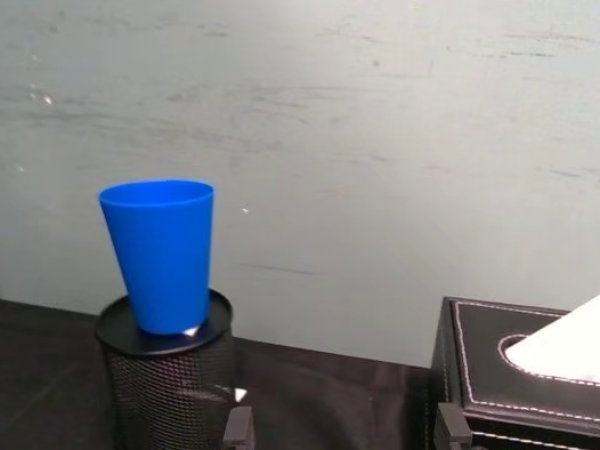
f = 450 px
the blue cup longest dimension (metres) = 0.095
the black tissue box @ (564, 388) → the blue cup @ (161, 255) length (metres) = 0.228
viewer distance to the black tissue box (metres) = 0.240
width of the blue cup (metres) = 0.052
